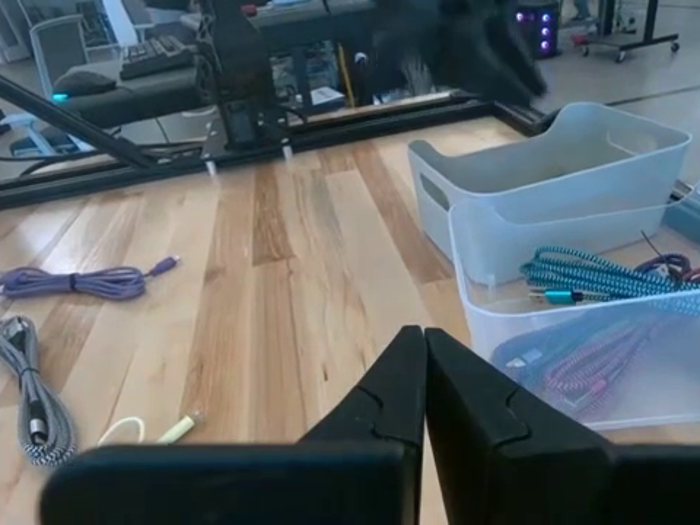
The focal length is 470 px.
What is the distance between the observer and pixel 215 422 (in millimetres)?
294

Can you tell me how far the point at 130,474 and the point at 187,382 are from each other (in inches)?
12.24

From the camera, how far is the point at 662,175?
1.118 feet

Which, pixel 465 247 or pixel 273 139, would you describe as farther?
pixel 273 139

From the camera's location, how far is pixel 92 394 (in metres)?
0.332

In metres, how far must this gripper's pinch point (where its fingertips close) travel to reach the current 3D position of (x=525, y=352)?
0.114

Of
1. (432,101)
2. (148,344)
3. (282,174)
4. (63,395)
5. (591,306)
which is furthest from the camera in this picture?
(432,101)

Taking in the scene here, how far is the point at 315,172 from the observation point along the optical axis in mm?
614

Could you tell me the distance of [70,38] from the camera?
2501mm

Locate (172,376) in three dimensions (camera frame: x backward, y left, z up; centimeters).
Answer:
(-33.5, 12.1, -7.9)

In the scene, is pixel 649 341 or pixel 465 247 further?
pixel 465 247

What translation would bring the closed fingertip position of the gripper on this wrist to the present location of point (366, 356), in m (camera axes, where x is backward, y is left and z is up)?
(-0.211, 0.006, -0.044)

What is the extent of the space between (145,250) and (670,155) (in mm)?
481

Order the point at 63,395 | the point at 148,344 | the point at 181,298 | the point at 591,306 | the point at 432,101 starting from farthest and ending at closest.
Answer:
the point at 432,101, the point at 181,298, the point at 148,344, the point at 63,395, the point at 591,306

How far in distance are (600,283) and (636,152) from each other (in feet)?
0.600

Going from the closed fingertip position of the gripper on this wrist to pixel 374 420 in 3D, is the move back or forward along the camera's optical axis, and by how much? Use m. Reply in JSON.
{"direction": "back", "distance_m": 0.044}

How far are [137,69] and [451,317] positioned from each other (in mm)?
951

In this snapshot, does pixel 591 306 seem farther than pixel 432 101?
No

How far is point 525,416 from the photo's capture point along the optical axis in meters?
0.064

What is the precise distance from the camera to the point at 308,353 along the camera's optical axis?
33.2 centimetres

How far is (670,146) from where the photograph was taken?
35.6 centimetres

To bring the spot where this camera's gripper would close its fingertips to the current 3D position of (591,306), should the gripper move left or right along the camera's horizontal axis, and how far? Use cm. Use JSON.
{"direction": "right", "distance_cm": 8.0}

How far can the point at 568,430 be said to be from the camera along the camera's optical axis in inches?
2.35

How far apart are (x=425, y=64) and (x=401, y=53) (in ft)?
0.129

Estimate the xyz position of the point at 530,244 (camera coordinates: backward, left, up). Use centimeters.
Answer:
(-33.1, -12.9, 1.3)

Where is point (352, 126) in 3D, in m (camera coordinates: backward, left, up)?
(-0.701, -0.004, 0.200)

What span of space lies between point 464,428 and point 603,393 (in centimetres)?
18.4
